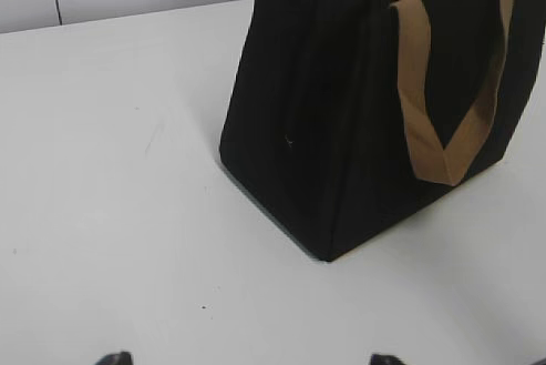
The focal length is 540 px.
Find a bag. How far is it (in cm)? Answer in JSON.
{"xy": [350, 123], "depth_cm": 37.0}
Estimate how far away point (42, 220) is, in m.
0.455
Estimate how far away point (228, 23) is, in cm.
67.7
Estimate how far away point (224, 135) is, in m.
0.488
